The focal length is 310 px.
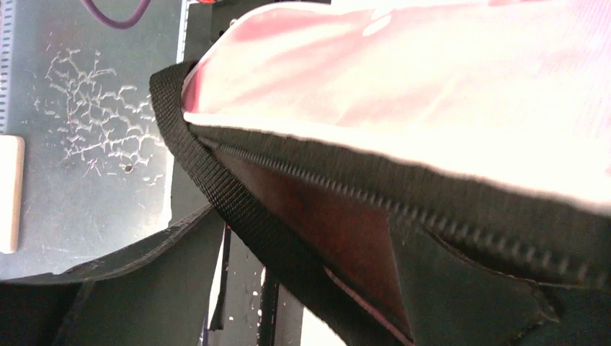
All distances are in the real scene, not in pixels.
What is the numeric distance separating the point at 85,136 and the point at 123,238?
0.14 meters

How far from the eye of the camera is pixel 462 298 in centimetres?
7.6

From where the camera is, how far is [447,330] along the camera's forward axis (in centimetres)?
8.4

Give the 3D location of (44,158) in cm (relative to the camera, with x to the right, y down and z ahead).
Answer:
(-36.2, -2.0, 42.1)

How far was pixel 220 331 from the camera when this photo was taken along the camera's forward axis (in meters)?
0.30

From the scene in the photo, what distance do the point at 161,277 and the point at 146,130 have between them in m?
0.30

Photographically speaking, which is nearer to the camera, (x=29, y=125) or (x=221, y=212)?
(x=221, y=212)

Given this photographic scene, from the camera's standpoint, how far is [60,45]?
1.351 feet

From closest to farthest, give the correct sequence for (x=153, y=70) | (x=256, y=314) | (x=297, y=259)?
(x=297, y=259) < (x=256, y=314) < (x=153, y=70)

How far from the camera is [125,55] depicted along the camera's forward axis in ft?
1.18

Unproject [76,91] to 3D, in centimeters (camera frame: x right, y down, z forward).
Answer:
(-29.8, -10.4, 39.5)

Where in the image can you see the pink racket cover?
(432, 79)

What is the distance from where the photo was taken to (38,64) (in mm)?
432

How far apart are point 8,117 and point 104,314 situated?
0.58 meters

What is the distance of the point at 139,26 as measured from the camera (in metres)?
0.35

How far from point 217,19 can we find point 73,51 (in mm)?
237

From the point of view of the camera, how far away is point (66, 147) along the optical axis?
15.80 inches

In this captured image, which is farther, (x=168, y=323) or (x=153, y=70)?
(x=153, y=70)
